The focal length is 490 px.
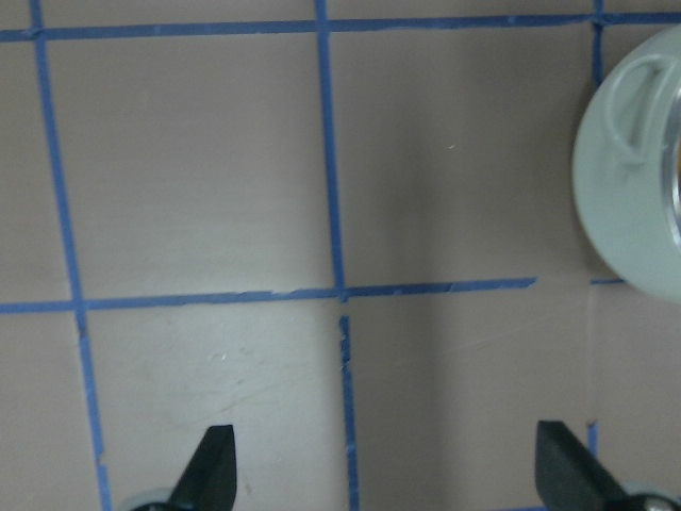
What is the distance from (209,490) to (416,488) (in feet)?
1.376

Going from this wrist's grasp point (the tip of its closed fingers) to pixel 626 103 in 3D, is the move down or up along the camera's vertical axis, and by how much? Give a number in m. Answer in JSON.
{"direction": "up", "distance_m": 0.164}

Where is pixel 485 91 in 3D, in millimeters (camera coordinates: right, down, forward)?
(126, -147, 436)

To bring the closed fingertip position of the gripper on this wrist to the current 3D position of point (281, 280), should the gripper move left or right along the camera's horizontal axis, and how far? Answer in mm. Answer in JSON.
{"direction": "left", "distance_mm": 69}

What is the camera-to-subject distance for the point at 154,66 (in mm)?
419

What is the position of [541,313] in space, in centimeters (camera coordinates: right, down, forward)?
(18.7, 5.3, 46.8)

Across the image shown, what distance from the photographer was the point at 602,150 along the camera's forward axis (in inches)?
16.45

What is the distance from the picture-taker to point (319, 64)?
426mm

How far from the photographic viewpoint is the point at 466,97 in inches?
17.15

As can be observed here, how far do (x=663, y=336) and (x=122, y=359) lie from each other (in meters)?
0.514

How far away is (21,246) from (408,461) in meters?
0.409

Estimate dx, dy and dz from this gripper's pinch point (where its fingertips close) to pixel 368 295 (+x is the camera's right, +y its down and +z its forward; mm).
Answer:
(11, -22, 297)

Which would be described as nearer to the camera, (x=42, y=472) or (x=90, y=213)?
(x=90, y=213)

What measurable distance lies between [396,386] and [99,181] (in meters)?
0.327

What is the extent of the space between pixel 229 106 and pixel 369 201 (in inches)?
5.80

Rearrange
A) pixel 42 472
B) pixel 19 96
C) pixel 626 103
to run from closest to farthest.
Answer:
pixel 626 103, pixel 19 96, pixel 42 472

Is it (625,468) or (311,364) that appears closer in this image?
(311,364)

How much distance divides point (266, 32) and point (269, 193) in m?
0.136

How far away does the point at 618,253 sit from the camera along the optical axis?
42.6cm

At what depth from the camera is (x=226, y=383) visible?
462 millimetres

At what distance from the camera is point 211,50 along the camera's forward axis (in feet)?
1.378

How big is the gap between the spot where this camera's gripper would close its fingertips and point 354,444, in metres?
0.340

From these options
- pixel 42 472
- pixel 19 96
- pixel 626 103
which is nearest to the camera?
pixel 626 103

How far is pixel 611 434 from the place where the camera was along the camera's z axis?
1.603ft

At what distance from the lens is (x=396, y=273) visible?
0.455m

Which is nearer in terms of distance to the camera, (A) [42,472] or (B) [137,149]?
(B) [137,149]

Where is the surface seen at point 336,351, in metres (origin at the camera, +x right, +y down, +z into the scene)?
(-0.006, 0.089, 0.463)
